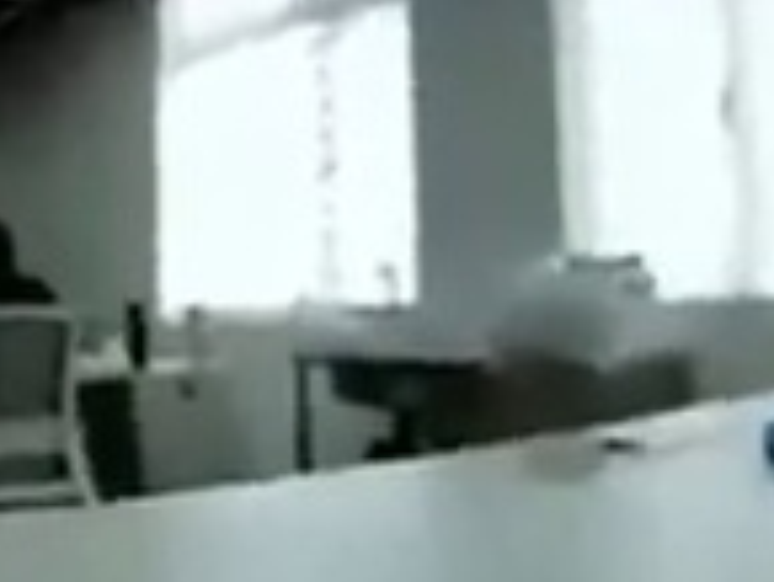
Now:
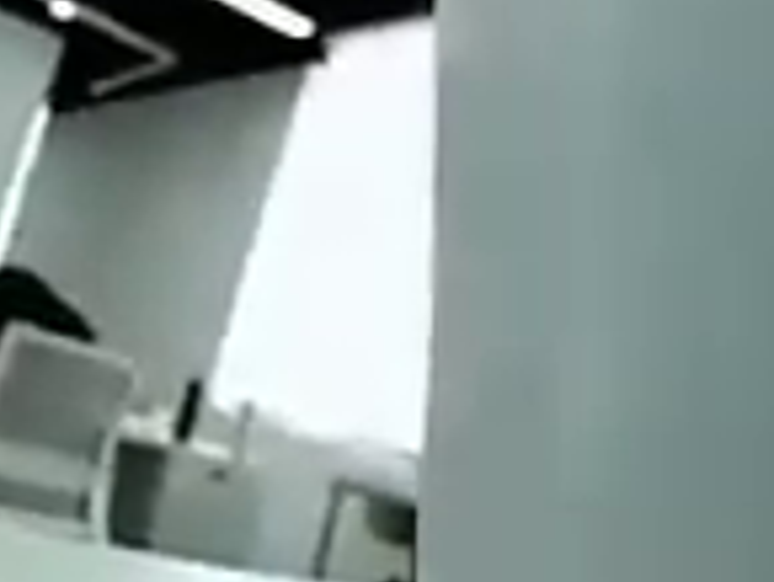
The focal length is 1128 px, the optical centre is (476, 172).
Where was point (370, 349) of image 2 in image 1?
[286, 212]
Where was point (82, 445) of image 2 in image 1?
[43, 404]
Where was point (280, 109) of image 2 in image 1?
[145, 12]
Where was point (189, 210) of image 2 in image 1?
[87, 137]
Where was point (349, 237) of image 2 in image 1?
[245, 118]
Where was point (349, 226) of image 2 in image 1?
[242, 107]
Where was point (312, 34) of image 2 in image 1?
out of view
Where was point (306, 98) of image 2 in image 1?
out of view
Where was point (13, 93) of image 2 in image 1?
out of view
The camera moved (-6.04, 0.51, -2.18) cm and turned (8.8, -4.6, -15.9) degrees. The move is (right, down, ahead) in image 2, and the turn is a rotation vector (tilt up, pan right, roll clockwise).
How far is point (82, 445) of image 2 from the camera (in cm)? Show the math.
Match in image 1: (43, 404)
Lens distortion: too large to triangulate
Depth ≈ 281.5 cm
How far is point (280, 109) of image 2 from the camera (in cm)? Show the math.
Match in image 1: (145, 12)
Lens distortion: too large to triangulate
Depth ≈ 551.7 cm
